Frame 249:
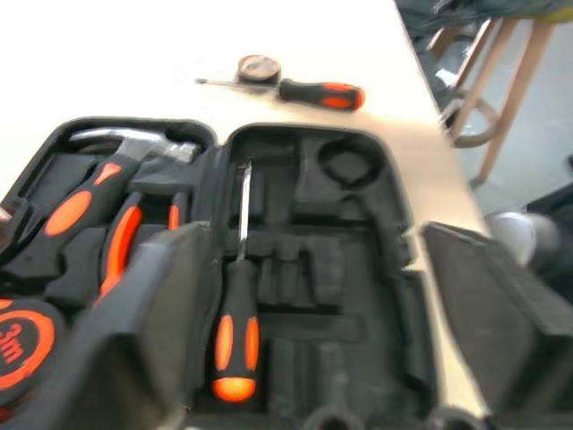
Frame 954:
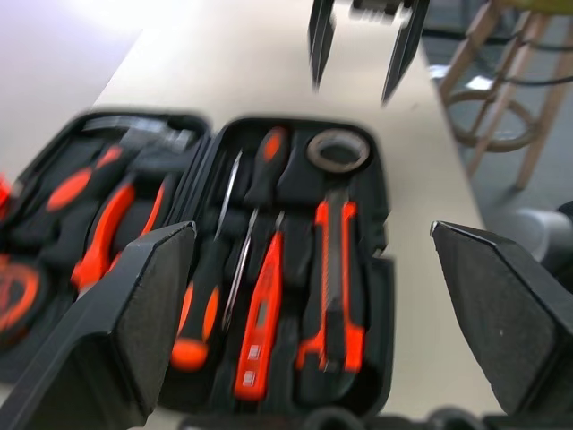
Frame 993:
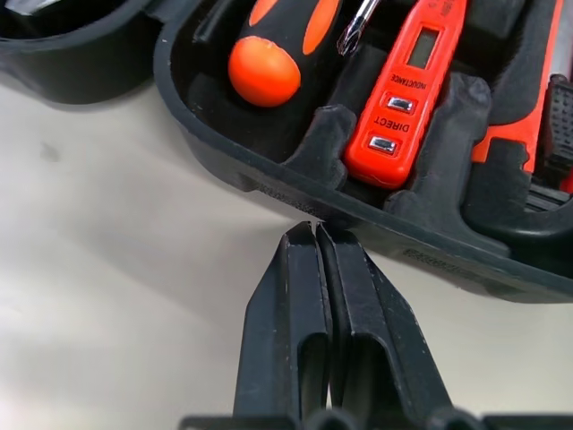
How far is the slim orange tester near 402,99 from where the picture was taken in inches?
About 4.1 in
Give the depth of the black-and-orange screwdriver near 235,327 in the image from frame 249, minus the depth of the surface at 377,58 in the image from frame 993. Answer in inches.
3.3 in
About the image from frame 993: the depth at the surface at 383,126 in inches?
About 4.0 in
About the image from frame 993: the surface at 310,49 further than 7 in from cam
No
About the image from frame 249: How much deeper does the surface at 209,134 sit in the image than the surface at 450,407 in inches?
About 9.5 in
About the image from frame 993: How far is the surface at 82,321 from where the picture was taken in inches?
About 3.9 in
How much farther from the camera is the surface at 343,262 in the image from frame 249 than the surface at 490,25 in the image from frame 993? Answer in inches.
5.4 in
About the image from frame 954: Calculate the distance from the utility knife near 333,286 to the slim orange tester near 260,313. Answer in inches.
About 1.8 in
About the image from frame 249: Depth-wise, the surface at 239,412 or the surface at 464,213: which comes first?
The surface at 239,412
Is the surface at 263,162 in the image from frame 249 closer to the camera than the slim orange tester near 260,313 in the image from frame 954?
No
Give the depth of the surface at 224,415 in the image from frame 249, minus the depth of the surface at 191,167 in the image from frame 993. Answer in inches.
2.7 in
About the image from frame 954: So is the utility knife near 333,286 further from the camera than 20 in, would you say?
No
